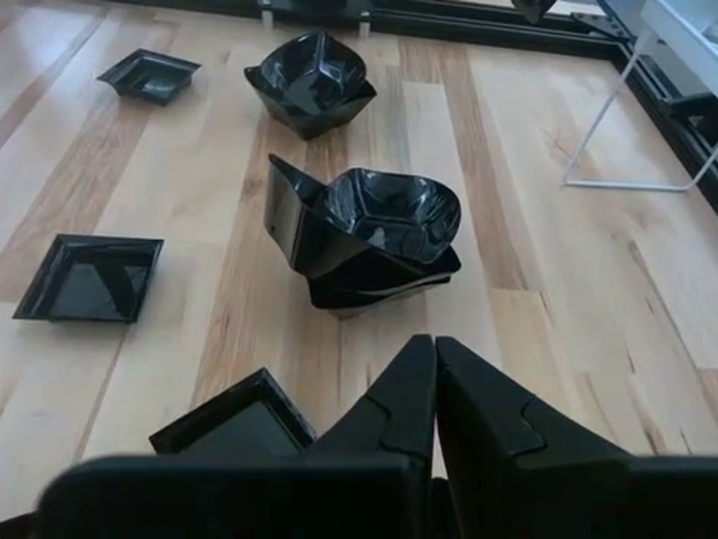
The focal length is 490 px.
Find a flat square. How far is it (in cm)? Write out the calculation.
Pixel: (90, 280)
Edge pixels: (34, 276), (149, 283)
Apparent size = sqrt((149 - 34)^2 + (283 - 276)^2) = 115 px
Actual size ≈ 6.3 cm
Depth = focal length * actual size / apparent size = 490 * 6.3 / 115 = 26.8 cm
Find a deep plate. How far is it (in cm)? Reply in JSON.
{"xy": [307, 78], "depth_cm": 40.9}
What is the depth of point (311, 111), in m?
0.394
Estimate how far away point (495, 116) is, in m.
0.482
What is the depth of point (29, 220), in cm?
31.5
